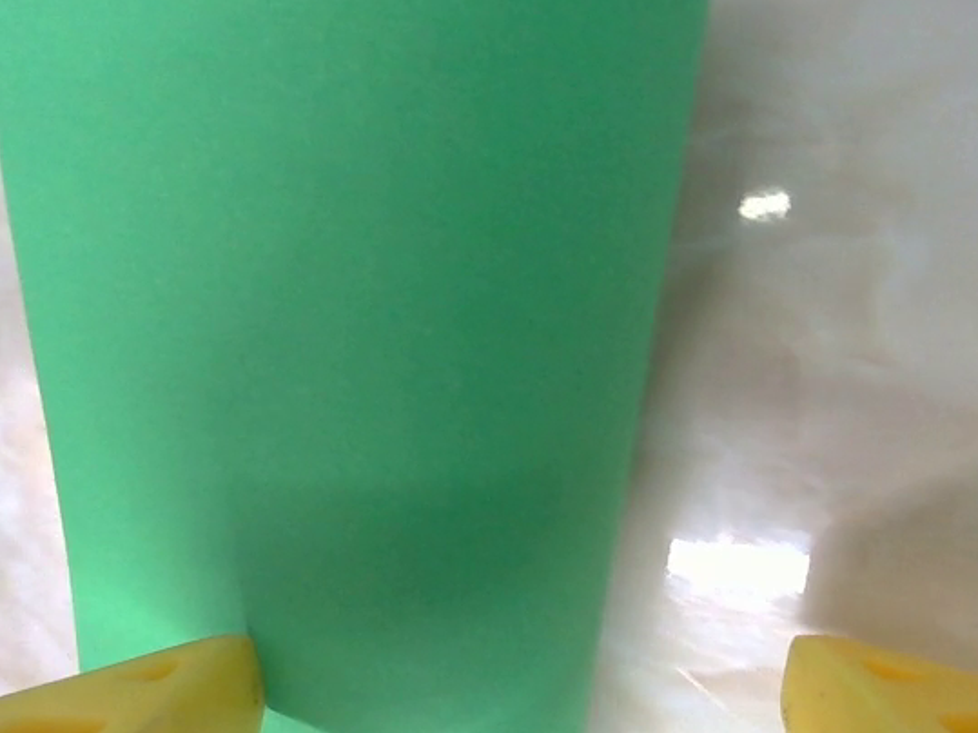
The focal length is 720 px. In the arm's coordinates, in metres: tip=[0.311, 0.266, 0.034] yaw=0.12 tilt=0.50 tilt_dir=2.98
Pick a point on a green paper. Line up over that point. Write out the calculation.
Green paper: at (340, 202)
Going straight down, the gripper lands at: (546, 640)
Offset right in the image ≈ -0.019 m
Offset up in the image ≈ 0.059 m
Image right, in the arm's axes = (cos(yaw), sin(yaw)) = (cos(0.12), sin(0.12)) = (0.993, 0.120)
Image up, in the arm's axes = (-sin(yaw), cos(yaw)) = (-0.120, 0.993)
Move = offset right · image right + offset up · image up = -0.019 · (0.993, 0.120) + 0.059 · (-0.120, 0.993) = (-0.026, 0.056) m
Target = tip + move = (0.311, 0.266) + (-0.026, 0.056) = (0.285, 0.322) m
Length of the move = √((-0.026)² + 0.056²) = 0.062 m
Lined up before the move (within 0.02 m)? 0.062 ≥ 0.02, so no
